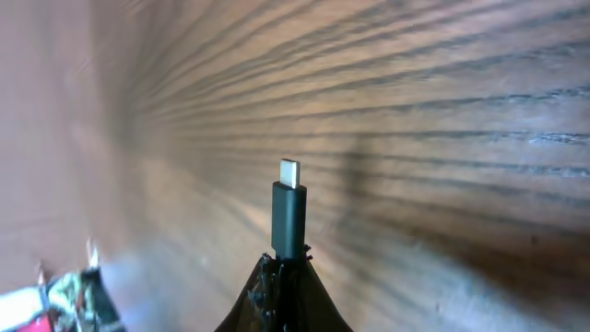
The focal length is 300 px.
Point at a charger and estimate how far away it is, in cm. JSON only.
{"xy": [288, 226], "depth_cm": 8.6}
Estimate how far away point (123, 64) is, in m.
0.287
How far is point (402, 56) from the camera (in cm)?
8.9
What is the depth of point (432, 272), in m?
0.094
